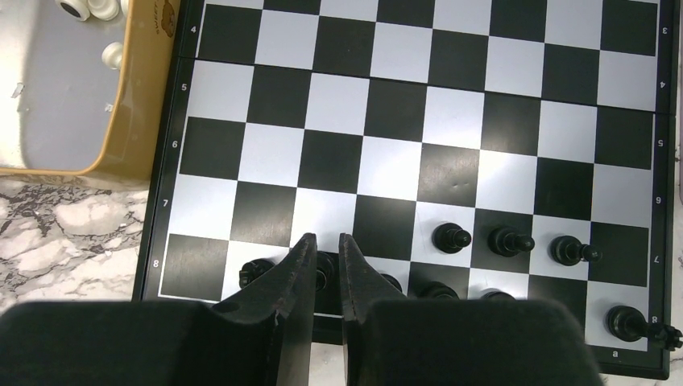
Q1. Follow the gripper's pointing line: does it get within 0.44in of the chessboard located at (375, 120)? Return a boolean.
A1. False

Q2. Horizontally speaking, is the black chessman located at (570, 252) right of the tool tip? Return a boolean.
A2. True

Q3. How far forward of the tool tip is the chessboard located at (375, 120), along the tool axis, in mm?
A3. 70mm

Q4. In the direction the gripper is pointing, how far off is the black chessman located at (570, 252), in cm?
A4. 0.8cm

